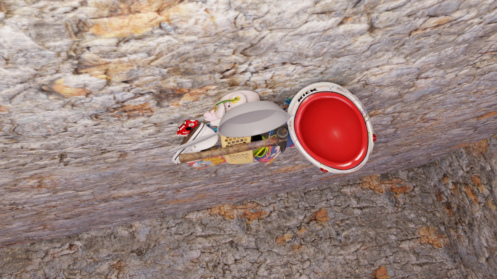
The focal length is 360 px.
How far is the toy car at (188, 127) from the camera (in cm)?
112.4
